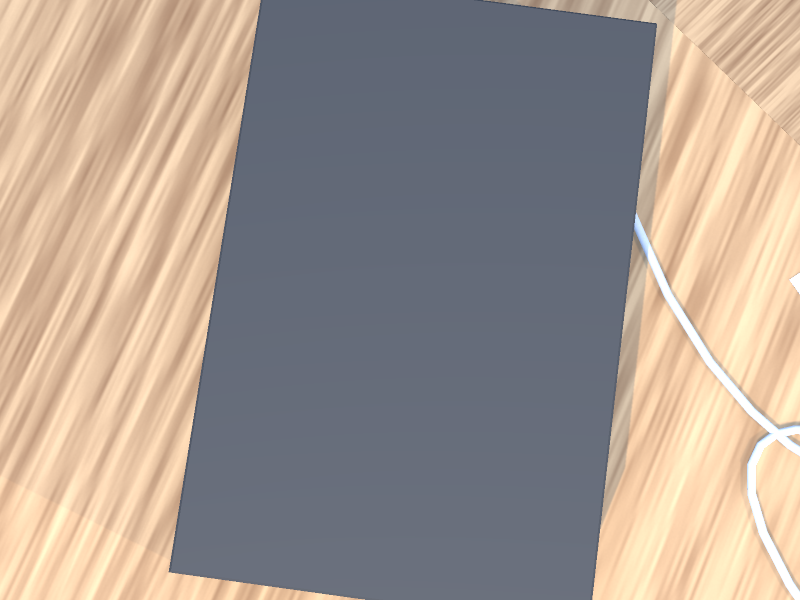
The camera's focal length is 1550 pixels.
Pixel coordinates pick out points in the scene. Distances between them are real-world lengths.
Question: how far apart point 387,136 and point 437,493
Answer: Approx. 4.9 in.

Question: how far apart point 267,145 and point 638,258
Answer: Approx. 6.4 in.

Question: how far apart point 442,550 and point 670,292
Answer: Approx. 6.1 in.

